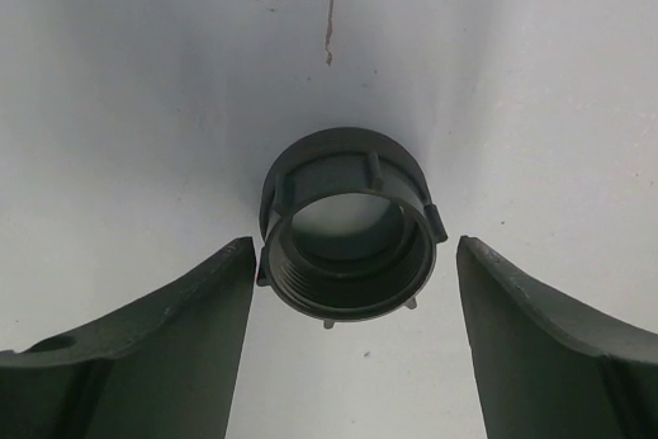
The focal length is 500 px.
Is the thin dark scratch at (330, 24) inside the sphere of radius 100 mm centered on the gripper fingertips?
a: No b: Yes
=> b
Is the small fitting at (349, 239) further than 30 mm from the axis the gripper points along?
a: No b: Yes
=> a
